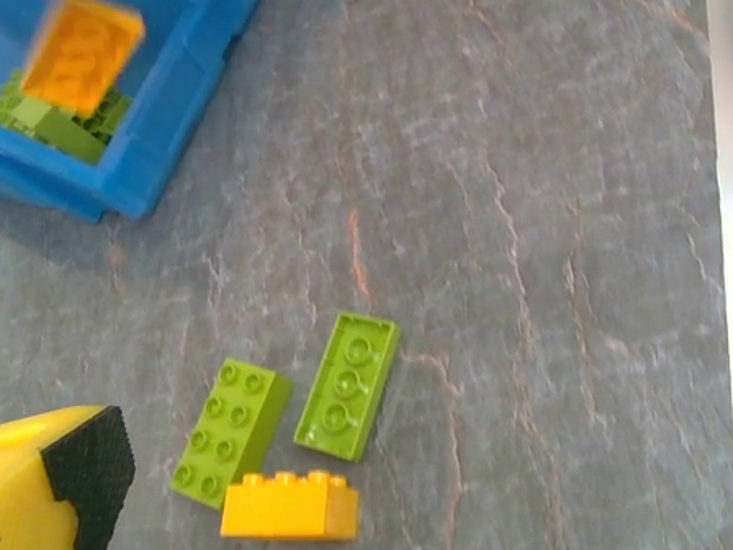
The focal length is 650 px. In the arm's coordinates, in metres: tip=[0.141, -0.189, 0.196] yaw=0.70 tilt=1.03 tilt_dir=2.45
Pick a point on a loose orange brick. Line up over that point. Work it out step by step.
Loose orange brick: pixel (290, 506)
Going straight down, the gripper lands at: (589, 534)
Offset right in the picture ≈ -0.115 m
Offset up in the picture ≈ 0.011 m
Picture right, in the arm's axes = (cos(yaw), sin(yaw)) = (cos(0.70), sin(0.70)) = (0.765, 0.644)
Picture up, in the arm's axes = (-sin(yaw), cos(yaw)) = (-0.644, 0.765)
Move = offset right * picture right + offset up * picture up = -0.115 * (0.765, 0.644) + 0.011 * (-0.644, 0.765) = (-0.095, -0.066) m
New position = tip + move = (0.141, -0.189) + (-0.095, -0.066) = (0.046, -0.255) m
Distance to move = sqrt((-0.095)^2 + (-0.066)^2) = 0.116 m
Lined up before the move (within 0.02 m)? 0.116 >= 0.02, so no
